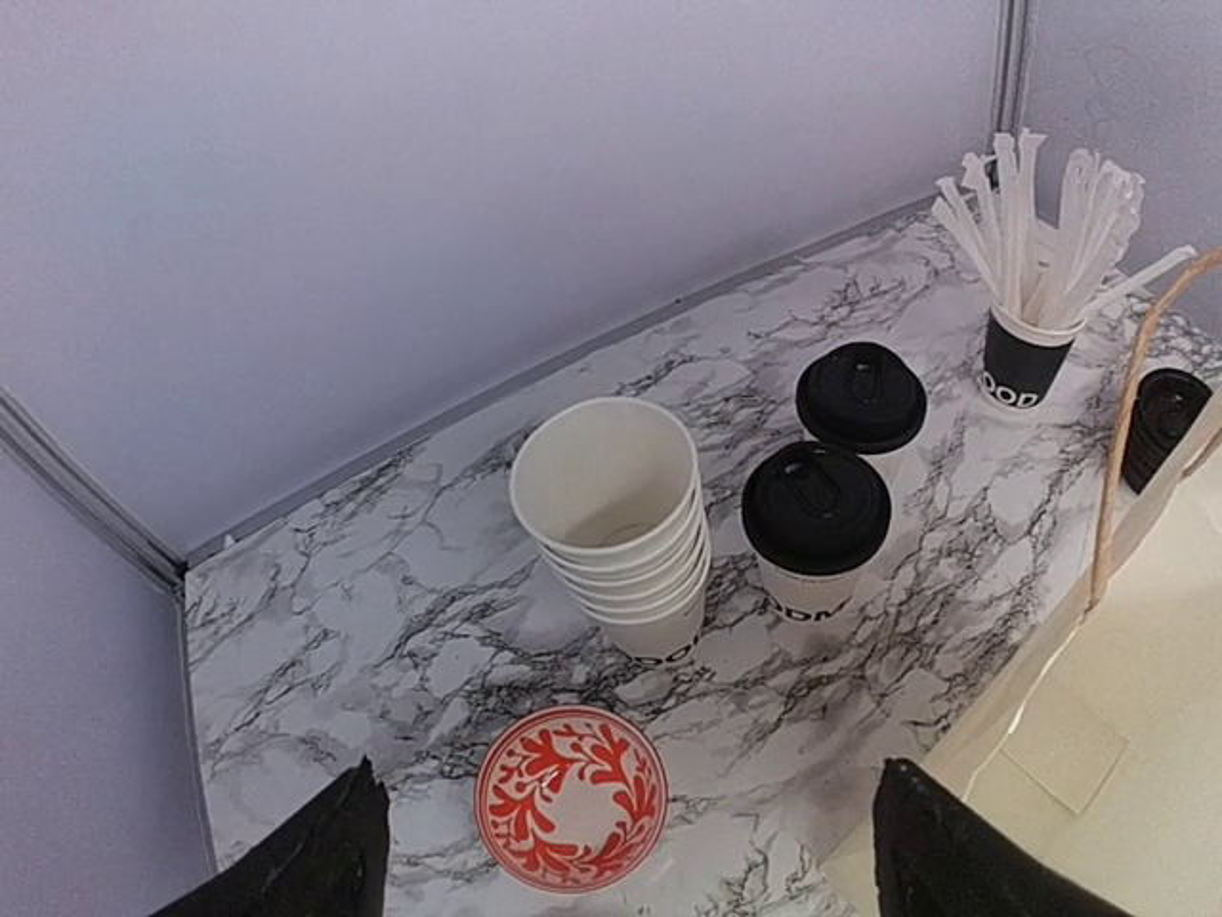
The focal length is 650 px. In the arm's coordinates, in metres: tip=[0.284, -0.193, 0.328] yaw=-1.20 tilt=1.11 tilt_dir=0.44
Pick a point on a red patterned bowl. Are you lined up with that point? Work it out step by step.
Red patterned bowl: pixel (569, 791)
Spot straight below the gripper: (714, 877)
Offset right in the picture ≈ -0.089 m
Offset up in the picture ≈ 0.059 m
Picture right, in the arm's axes = (cos(yaw), sin(yaw)) = (cos(-1.20), sin(-1.20)) = (0.362, -0.932)
Picture up, in the arm's axes = (-sin(yaw), cos(yaw)) = (0.932, 0.362)
Move = offset right * picture right + offset up * picture up = -0.089 * (0.362, -0.932) + 0.059 * (0.932, 0.362) = (0.023, 0.104) m
New position = tip + move = (0.284, -0.193) + (0.023, 0.104) = (0.307, -0.089) m
Distance to move = sqrt(0.023^2 + 0.104^2) = 0.107 m
Lined up (within 0.02 m)? 0.107 >= 0.02, so no
